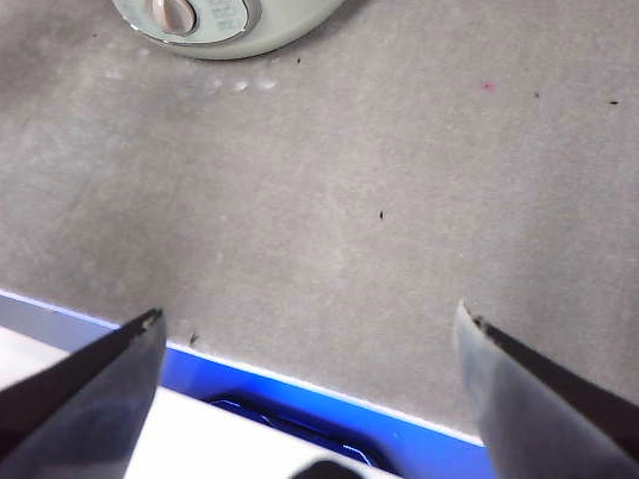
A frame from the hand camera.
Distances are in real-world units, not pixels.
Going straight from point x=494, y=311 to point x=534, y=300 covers three centimetres.
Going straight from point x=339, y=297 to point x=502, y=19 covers twenty-six centimetres.
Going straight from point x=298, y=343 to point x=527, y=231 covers seventeen centimetres.
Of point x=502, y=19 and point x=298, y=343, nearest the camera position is point x=298, y=343.
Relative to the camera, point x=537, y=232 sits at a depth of thirty-six centimetres.
